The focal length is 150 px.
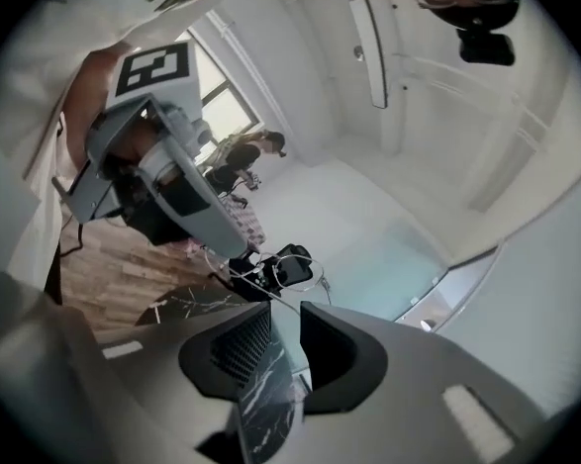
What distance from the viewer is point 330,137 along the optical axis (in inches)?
126.62

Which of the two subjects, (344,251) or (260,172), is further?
(260,172)

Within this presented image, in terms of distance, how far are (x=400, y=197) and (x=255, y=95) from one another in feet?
10.573

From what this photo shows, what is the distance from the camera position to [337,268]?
194.3 centimetres

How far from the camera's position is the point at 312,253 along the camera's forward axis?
2184 millimetres

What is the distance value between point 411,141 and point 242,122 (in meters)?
3.312

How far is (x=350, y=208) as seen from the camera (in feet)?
7.340

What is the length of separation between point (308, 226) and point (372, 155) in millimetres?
1947

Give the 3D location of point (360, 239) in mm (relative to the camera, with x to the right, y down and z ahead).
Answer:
(978, 111, 1969)

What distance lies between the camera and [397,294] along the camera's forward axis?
1.511 metres

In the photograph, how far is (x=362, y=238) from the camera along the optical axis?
6.452 feet

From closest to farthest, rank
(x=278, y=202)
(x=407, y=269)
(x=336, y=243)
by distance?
(x=407, y=269)
(x=336, y=243)
(x=278, y=202)

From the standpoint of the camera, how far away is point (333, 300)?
1794 mm

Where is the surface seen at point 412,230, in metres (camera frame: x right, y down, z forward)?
(1.663, -0.024, 1.718)

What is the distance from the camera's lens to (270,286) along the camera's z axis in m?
1.751

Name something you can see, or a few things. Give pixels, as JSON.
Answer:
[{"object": "glasses", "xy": [291, 268]}]

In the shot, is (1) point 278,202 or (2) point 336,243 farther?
(1) point 278,202

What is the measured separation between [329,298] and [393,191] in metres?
1.934
